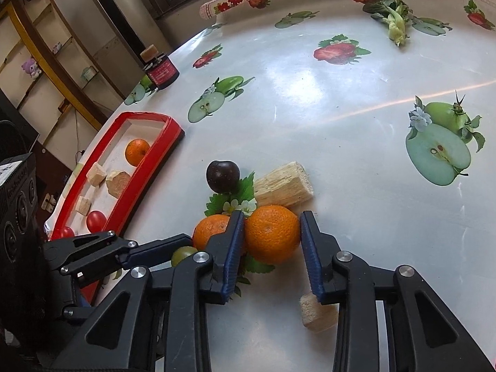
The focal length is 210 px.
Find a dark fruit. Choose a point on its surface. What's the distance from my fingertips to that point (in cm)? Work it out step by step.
Where the fingertips would meet: pixel (272, 220), depth ≈ 12.9 cm
Dark fruit: pixel (223, 174), depth ≈ 16.2 cm
Forward = object depth - fingertip depth = 16.2 - 12.9 = 3.3 cm
Right of the fingertips ≈ -3.7 cm
Down from the fingertips ≈ -2.7 cm
Distance = √(forward² + right² + down²) = √(3.3² + (-3.7)² + (-2.7)²) = 5.6 cm
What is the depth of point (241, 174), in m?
0.18
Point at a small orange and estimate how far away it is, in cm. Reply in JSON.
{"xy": [136, 149], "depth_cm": 22.5}
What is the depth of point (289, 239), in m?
0.11
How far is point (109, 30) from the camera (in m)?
1.31
